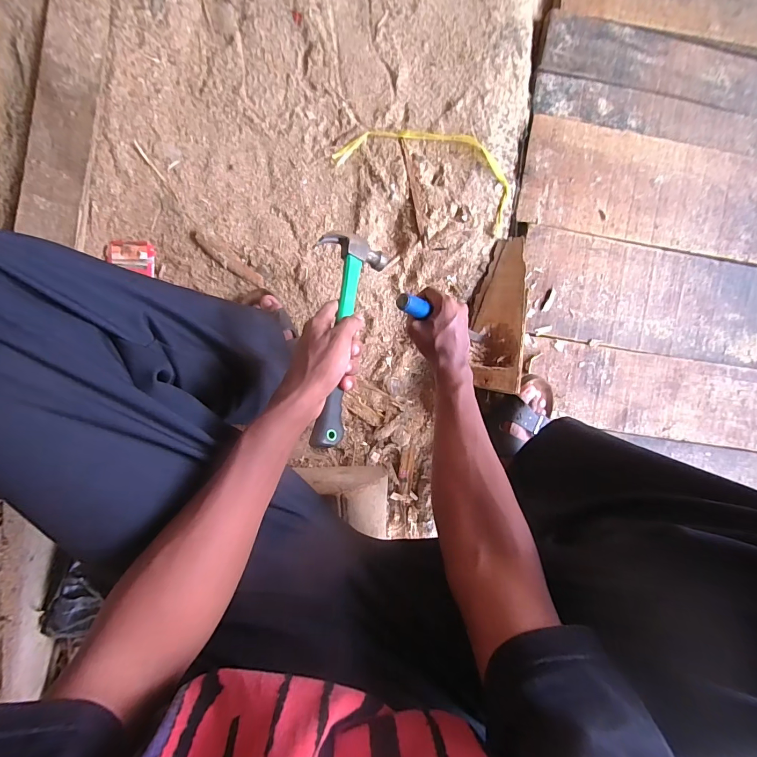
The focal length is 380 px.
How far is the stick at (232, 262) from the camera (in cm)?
65.9
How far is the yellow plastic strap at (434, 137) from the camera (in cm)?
66.3
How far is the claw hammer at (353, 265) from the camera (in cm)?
43.1
